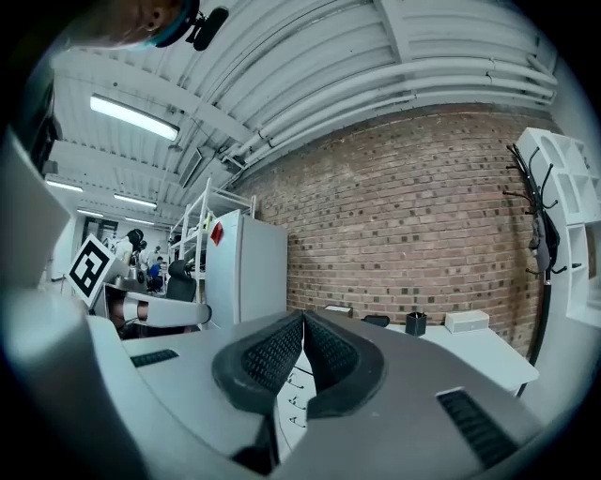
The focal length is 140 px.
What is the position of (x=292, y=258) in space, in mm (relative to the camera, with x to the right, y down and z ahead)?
(-99, 169, 1345)

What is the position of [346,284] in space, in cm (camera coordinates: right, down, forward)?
(33.5, 33.5, 103.0)

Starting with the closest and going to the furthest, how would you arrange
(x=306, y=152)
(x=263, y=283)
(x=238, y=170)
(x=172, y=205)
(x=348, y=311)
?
(x=348, y=311), (x=263, y=283), (x=306, y=152), (x=238, y=170), (x=172, y=205)

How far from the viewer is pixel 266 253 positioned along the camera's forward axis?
1075 millimetres

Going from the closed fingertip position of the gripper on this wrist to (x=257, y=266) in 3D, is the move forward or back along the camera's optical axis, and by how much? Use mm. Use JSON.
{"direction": "forward", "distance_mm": 888}

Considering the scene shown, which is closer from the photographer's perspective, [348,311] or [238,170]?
[348,311]

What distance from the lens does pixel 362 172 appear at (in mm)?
1068

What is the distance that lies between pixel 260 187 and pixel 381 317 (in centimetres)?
190.7

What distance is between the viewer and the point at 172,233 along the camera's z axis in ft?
9.051

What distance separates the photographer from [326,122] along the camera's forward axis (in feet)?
3.703

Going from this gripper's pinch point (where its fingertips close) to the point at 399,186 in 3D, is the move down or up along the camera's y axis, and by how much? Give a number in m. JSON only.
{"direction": "up", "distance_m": 0.461}

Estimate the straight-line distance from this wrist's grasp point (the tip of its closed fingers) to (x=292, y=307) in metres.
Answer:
1.303

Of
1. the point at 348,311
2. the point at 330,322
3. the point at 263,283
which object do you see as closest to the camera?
the point at 330,322

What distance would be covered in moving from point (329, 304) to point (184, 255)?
2.020 meters

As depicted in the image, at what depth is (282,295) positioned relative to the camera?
1.183 m

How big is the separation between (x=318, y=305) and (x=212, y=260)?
0.940m

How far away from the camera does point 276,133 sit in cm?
139.3

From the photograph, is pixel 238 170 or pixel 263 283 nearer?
pixel 263 283

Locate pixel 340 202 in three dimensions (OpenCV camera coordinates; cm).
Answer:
(31.5, -32.6, 115.0)

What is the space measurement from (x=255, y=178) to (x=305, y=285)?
163.1 cm

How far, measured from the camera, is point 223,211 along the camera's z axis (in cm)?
174.1

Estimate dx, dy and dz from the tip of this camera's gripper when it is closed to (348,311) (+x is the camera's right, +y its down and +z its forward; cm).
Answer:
(32.5, 44.0, 79.2)

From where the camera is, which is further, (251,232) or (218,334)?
(251,232)

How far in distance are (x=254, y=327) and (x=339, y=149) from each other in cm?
153.1

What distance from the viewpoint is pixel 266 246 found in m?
1.086

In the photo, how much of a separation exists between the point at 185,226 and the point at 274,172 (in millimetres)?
1462

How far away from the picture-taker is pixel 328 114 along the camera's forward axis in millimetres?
1053
